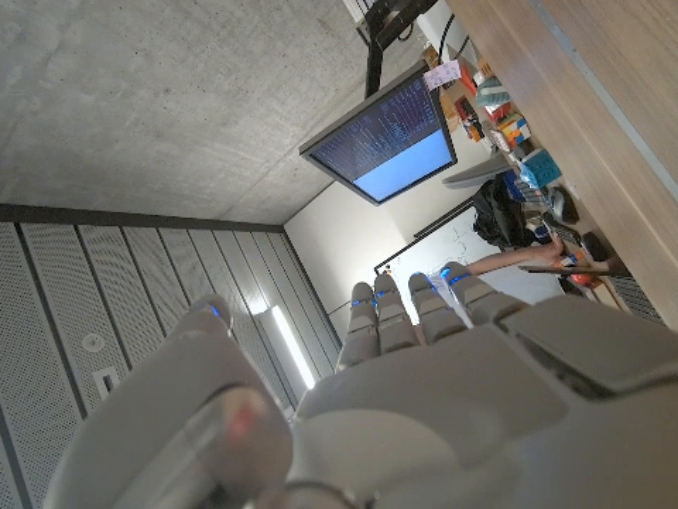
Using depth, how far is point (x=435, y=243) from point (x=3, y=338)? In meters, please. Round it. 2.2 m
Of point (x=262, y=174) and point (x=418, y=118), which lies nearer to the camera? Point (x=418, y=118)
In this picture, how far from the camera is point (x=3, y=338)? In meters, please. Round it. 1.0 m
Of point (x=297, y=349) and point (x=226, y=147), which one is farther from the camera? Point (x=297, y=349)
